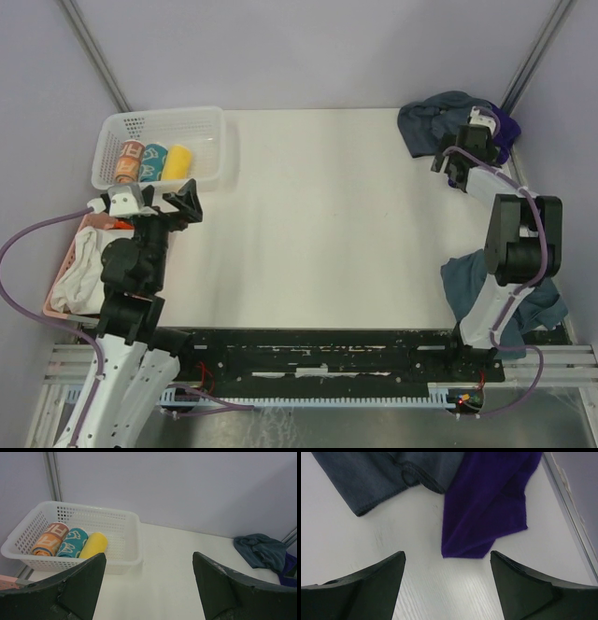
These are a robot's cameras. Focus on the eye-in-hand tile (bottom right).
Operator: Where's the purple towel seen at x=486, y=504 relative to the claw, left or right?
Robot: right
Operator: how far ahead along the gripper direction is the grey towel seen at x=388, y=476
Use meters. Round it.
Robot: 0.12 meters
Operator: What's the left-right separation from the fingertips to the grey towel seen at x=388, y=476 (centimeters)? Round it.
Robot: left: 8 centimeters
